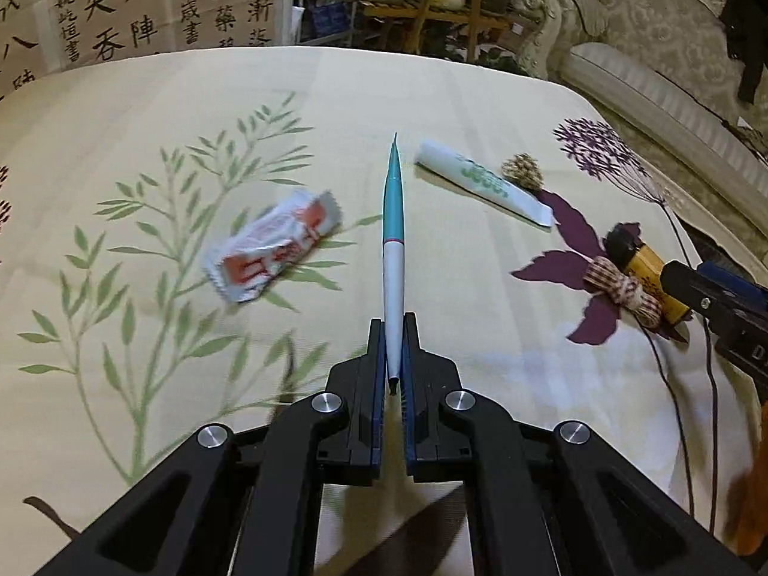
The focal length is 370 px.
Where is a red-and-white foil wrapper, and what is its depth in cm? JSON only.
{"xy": [274, 250], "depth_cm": 16.1}
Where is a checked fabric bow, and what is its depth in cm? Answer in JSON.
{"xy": [624, 289], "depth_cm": 17.5}
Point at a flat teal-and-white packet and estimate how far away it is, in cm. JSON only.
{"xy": [395, 250], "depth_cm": 13.7}
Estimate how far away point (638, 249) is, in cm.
18.6
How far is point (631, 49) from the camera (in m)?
1.471
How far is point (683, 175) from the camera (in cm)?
116.6
